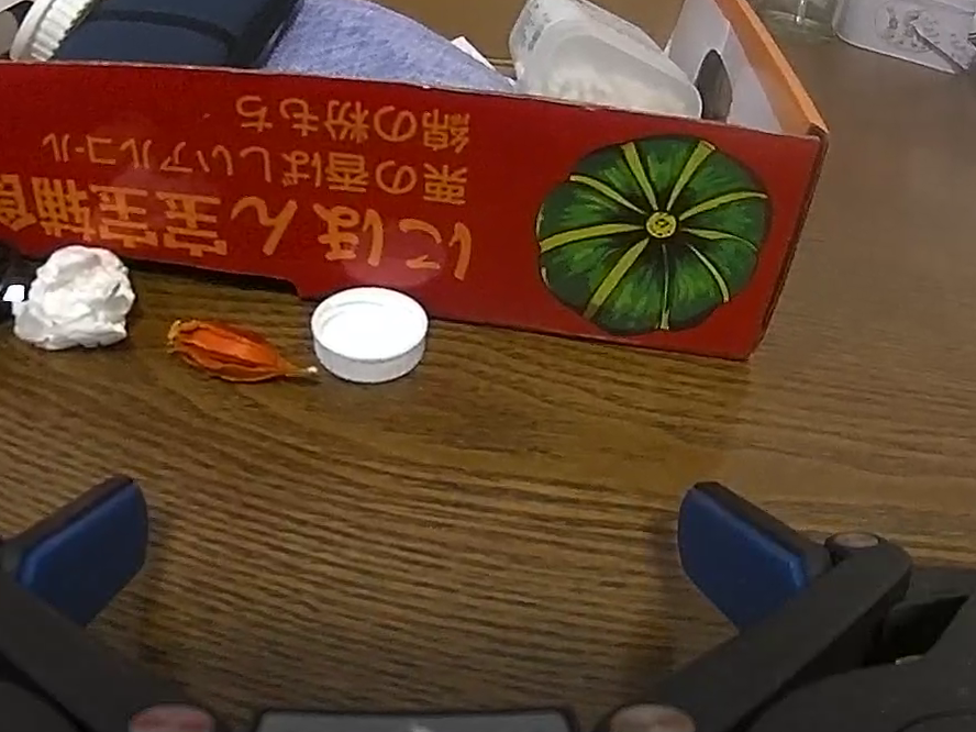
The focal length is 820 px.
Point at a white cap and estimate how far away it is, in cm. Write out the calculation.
Pixel: (368, 335)
Endpoints: (313, 335), (427, 335)
Span in pixels = 427 - 313 = 114 px
Physical span ≈ 2.9 cm
Distance = focal length × physical span / span in pixels = 820 × 2.9 / 114 = 20.9 cm
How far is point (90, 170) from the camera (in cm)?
21.9
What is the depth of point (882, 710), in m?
0.05
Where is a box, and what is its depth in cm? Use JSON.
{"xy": [521, 211], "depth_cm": 20.3}
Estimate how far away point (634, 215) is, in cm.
19.8
